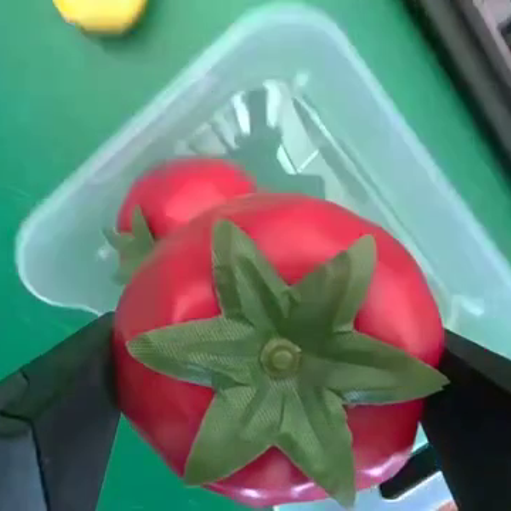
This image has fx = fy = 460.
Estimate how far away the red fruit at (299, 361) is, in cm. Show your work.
True size ≈ 6.0 cm
Opposite edges: (132, 279), (417, 419)
Size in the image = √((417 − 132)² + (419 − 279)²) = 318 px
Depth = focal length × true size ÷ size in the image = 460 × 6.0 ÷ 318 = 8.7 cm
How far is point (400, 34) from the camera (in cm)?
22.0
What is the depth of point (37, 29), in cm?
22.1
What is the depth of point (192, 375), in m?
0.08
